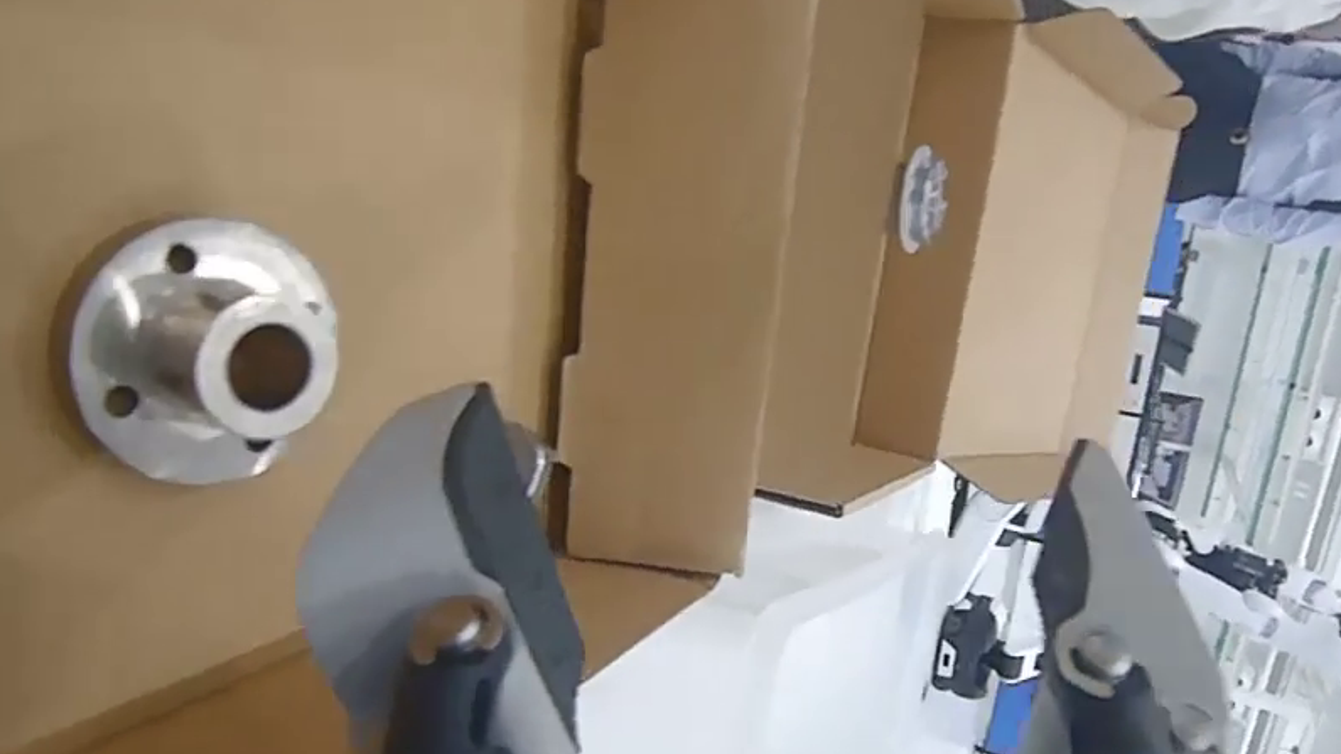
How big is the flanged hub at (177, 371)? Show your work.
Actual span ≈ 5.7 cm
Edges: (102, 450), (296, 248)
Span in the image = √((296 - 102)² + (450 - 248)²) = 280 px
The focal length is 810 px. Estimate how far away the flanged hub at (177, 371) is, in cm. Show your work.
Distance from the camera = focal length × actual span / span in the image = 810 × 5.7 / 280 = 16.5 cm
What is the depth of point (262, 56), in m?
0.168
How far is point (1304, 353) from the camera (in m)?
4.636
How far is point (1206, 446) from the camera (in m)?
4.928
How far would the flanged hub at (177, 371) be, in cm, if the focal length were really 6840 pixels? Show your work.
Distance from the camera = focal length × actual span / span in the image = 6840 × 5.7 / 280 = 139.2 cm
